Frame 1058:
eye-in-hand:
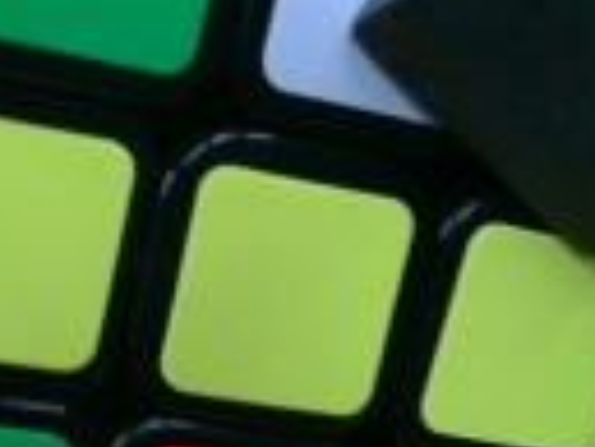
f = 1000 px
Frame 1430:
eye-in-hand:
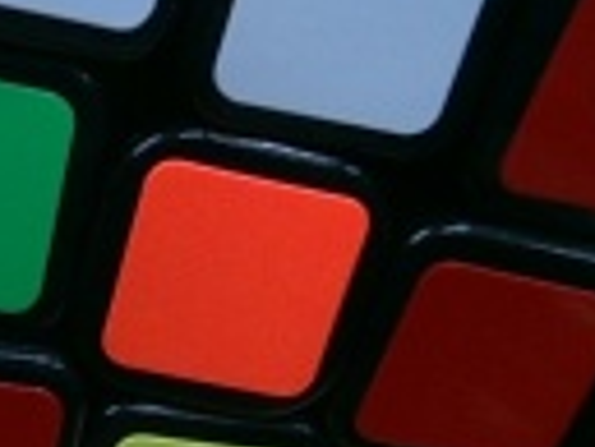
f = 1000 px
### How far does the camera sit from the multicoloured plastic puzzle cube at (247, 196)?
Around 74 millimetres.

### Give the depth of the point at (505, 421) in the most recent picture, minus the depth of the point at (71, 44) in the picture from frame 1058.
21 millimetres.

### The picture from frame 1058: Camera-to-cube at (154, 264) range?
Around 71 millimetres.

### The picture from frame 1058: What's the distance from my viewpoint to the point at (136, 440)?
Around 73 millimetres.

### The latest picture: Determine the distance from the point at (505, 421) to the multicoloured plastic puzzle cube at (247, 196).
Around 29 millimetres.

